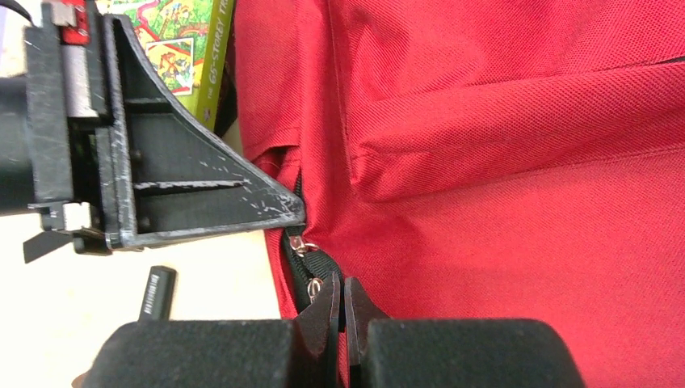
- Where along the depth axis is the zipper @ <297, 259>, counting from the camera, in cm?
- Its depth is about 18.1 cm.
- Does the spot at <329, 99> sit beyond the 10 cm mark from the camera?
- yes
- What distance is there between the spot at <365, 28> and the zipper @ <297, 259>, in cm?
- They're about 13.2 cm apart.
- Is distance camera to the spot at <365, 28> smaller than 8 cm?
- no
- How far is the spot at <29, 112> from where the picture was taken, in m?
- I'd estimate 0.129 m.
